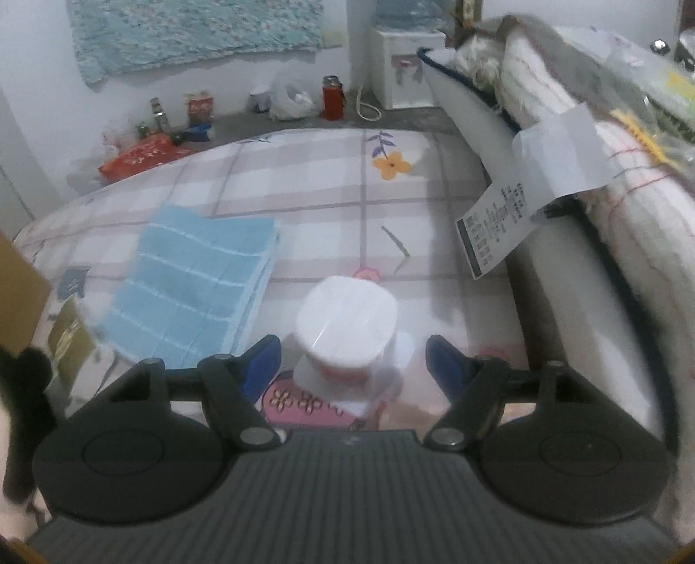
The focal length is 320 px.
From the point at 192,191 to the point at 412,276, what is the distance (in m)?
0.26

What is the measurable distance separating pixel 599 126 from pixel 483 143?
0.10 meters

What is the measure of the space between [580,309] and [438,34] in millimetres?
1375

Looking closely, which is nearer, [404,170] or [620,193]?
[620,193]

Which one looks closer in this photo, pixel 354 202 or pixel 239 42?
pixel 354 202

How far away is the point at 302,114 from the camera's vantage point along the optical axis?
52.07 inches

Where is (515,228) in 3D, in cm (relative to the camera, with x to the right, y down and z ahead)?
(9.2, -2.3, 16.9)

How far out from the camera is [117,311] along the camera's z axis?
0.23m

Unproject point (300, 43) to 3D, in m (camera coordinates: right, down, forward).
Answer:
(-0.243, -1.042, 1.226)

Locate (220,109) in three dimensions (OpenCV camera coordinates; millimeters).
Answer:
(-694, -829, 1446)

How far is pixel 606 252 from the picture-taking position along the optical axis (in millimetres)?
123

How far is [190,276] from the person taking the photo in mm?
238

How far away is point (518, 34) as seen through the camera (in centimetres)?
18.4

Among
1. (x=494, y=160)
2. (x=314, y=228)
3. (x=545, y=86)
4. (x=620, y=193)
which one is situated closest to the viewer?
(x=620, y=193)

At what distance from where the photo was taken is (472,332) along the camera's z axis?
0.20m

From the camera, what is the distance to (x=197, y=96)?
135.4 cm

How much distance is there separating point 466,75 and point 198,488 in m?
0.32

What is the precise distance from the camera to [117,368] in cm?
20.6

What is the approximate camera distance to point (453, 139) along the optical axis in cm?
29.7

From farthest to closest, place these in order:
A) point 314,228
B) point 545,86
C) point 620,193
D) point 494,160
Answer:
point 314,228 > point 494,160 > point 545,86 > point 620,193

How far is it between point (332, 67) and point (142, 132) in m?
0.99

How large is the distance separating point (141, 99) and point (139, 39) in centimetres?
34.3

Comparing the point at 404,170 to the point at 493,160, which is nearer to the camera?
the point at 493,160
